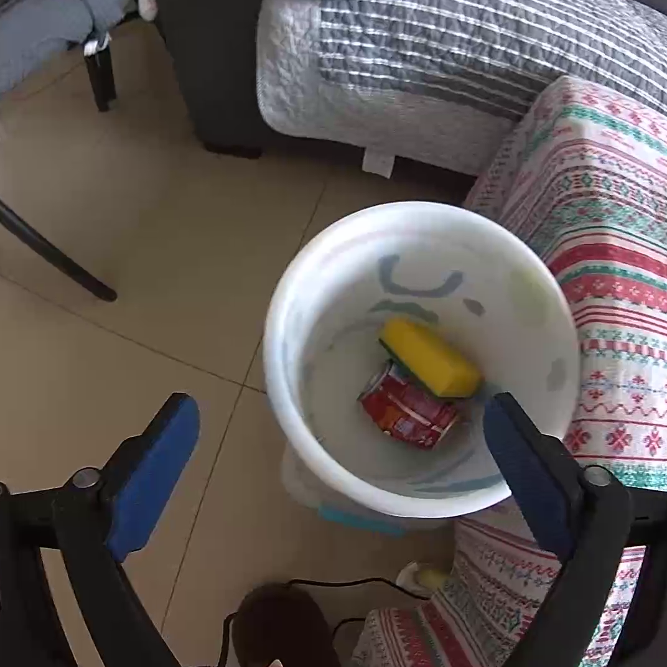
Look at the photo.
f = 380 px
Please estimate how far the grey-and-white striped quilt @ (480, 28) lies from the yellow sponge @ (430, 358).
A) 37.9cm
B) 59.6cm
A)
What's the distance from my viewpoint to the crumpled red wrapper?
A) 23.9cm
B) 34.0cm
C) 16.7cm
B)
wondering how long the yellow sponge is
A) 11.0cm
B) 21.2cm
C) 40.9cm
D) 5.7cm
A)
